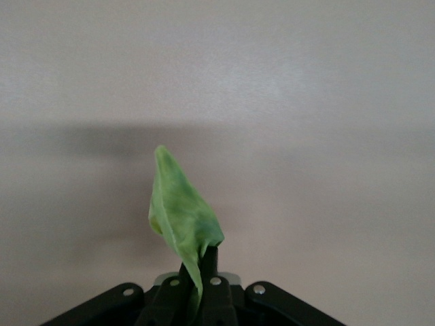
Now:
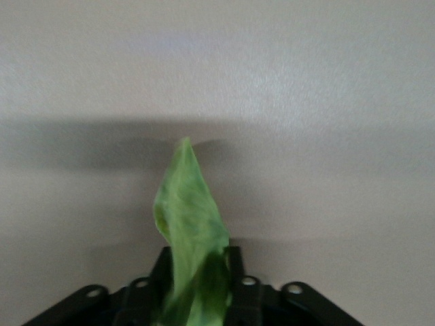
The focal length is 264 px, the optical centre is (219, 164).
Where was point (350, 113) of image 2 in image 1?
[275, 100]
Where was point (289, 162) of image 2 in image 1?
[239, 132]
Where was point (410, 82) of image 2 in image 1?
[311, 81]
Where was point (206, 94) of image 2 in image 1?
[186, 90]
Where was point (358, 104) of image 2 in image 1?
[280, 95]
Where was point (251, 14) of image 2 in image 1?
[212, 41]
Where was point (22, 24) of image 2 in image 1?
[73, 49]
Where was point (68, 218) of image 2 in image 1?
[102, 169]
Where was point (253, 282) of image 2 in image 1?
on the gripper
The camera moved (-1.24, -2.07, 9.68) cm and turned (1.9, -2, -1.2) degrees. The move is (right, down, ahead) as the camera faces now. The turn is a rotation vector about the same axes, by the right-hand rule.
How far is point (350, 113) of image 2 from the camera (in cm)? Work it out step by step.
In image 1: (275, 100)
Lens distortion: small
With the camera's turn undone = (275, 100) rotated by (-1.9, 2, 1.2) degrees = (285, 110)
Parallax in x = 285 - 350 = -65 px
Pixels from centre = 285 - 219 = 66 px
Depth = (focal length * move right - pixels from centre * move ahead) / parallax = (264 * (-1.24) - 66 * 9.68) / (-65) = (-327.36 - 638.88) / (-65) = -966.24 / (-65) = 14.9 cm
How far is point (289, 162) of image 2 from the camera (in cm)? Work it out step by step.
In image 1: (239, 132)
Lens distortion: small
With the camera's turn undone = (239, 132) rotated by (-1.9, 2, 1.2) degrees = (249, 141)
Parallax in x = 249 - 289 = -40 px
Pixels from centre = 249 - 219 = 30 px
Depth = (focal length * move right - pixels from centre * move ahead) / parallax = (264 * (-1.24) - 30 * 9.68) / (-40) = (-327.36 - 290.4) / (-40) = -617.76 / (-40) = 15.4 cm
